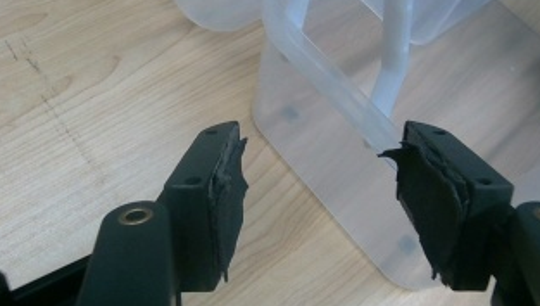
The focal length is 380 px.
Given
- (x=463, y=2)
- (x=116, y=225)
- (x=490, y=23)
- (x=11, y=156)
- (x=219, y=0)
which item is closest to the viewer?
(x=116, y=225)

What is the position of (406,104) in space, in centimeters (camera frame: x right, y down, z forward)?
(10.9, -3.9, 29.3)

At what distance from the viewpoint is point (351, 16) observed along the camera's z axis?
0.327m

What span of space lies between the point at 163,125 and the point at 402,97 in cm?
18.4

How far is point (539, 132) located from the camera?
0.304 metres

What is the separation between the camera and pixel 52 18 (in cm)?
27.8

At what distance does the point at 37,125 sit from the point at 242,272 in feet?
0.510

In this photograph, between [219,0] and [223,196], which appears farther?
[219,0]

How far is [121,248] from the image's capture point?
6.7 centimetres

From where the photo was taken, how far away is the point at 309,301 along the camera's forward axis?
0.217m

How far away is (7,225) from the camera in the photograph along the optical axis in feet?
0.696

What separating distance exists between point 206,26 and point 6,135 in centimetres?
15.2

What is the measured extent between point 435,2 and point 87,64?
0.747 ft

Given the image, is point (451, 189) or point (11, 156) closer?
point (451, 189)

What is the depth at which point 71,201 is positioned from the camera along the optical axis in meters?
0.223

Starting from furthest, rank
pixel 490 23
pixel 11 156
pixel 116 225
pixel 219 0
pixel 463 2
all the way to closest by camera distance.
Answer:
pixel 490 23
pixel 219 0
pixel 11 156
pixel 463 2
pixel 116 225

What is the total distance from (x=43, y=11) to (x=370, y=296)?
29.7cm

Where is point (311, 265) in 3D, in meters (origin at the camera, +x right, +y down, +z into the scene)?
(0.025, 0.068, 0.226)

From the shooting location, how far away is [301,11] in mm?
174

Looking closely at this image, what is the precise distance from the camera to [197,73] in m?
0.276

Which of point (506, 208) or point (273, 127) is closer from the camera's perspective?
point (506, 208)

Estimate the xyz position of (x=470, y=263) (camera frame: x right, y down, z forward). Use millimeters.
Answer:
(44, 25, 80)

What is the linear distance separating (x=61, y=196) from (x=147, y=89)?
0.088 m
